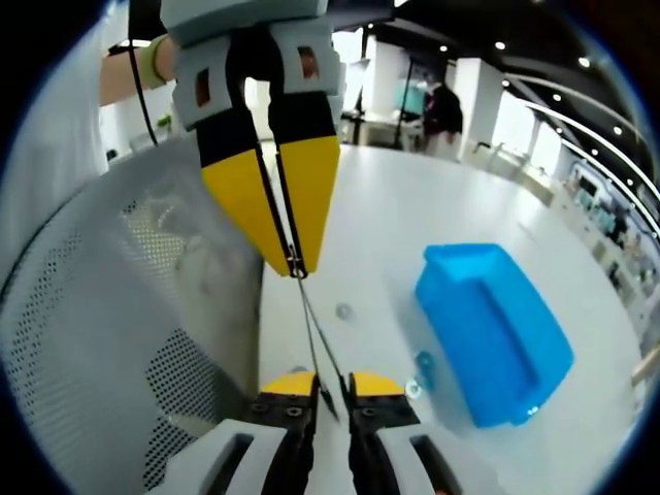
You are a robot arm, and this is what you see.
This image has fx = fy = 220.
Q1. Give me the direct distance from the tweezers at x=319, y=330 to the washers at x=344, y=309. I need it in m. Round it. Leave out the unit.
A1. 0.03

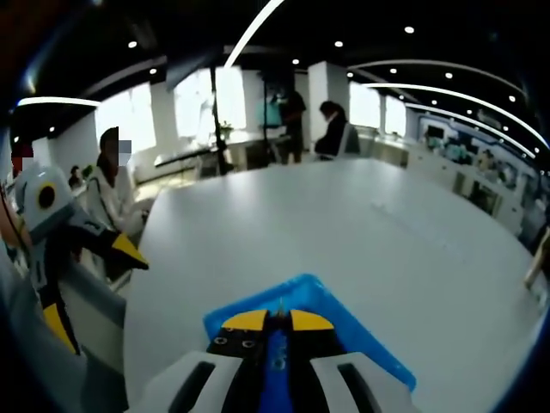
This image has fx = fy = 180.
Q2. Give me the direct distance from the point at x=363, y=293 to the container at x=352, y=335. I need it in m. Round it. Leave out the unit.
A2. 0.10

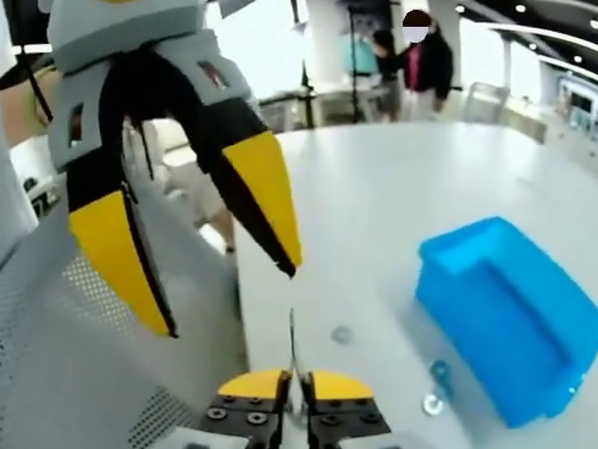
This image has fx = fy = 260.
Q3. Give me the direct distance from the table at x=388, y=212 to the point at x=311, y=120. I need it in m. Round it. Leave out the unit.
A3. 0.76

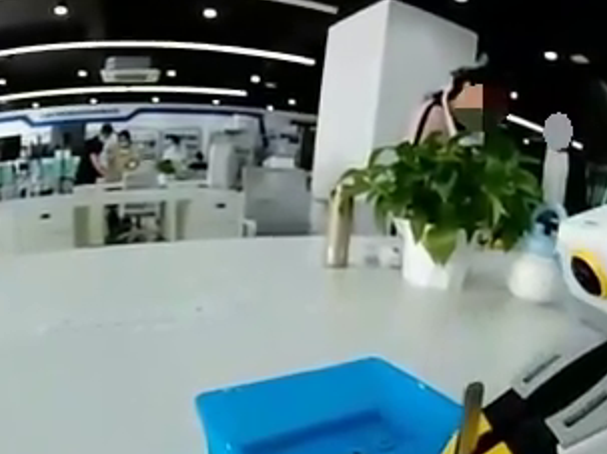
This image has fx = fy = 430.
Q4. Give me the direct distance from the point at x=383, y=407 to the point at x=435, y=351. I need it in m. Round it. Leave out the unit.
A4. 0.19

